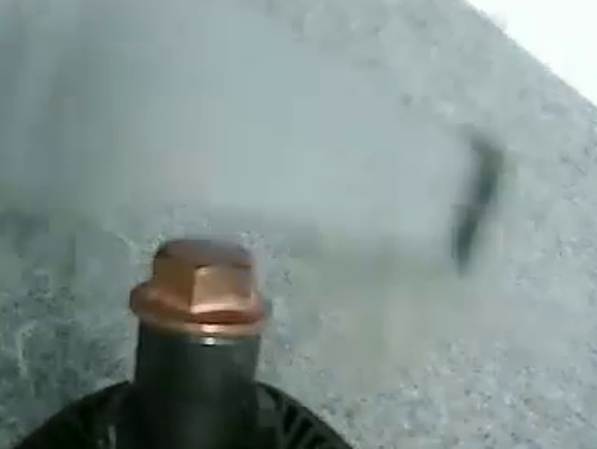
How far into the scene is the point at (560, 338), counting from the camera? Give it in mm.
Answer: 305 millimeters.
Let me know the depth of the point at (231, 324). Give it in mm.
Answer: 108 millimeters.
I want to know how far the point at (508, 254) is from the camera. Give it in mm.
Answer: 327 millimeters.
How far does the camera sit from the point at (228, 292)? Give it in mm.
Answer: 108 millimeters.
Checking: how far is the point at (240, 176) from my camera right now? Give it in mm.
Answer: 285 millimeters.
